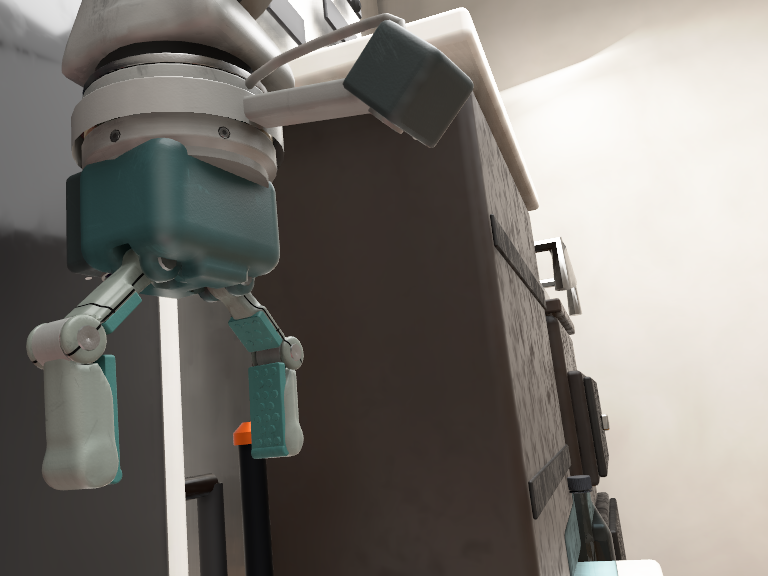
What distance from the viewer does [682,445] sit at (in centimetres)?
204.0

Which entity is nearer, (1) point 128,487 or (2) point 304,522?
(1) point 128,487

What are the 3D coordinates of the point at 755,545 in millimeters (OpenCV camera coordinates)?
(1100, 762, 1935)

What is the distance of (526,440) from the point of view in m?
0.74

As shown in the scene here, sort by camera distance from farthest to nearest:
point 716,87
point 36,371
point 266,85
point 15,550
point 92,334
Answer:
point 716,87, point 36,371, point 15,550, point 266,85, point 92,334

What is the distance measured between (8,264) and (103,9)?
0.20 m

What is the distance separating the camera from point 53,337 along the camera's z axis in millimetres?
167

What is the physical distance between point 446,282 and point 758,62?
1959 mm

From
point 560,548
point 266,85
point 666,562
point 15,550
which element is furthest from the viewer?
point 666,562

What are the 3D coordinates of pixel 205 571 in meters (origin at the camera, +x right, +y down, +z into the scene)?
(-0.191, 0.304, 0.700)

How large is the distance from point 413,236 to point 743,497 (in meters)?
1.74

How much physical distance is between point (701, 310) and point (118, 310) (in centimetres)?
219.0

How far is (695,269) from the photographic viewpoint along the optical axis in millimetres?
2107

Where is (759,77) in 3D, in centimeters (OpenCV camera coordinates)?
(122.6, -68.7, 213.4)

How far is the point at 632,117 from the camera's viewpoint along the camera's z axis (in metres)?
2.25

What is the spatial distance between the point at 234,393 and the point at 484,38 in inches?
72.47

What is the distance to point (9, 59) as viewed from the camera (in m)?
0.38

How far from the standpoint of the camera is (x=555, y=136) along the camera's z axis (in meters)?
2.33

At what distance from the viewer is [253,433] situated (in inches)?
9.53

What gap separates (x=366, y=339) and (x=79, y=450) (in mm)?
601

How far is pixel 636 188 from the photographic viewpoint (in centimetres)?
220.6

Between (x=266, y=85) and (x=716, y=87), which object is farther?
(x=716, y=87)

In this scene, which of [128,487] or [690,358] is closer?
[128,487]
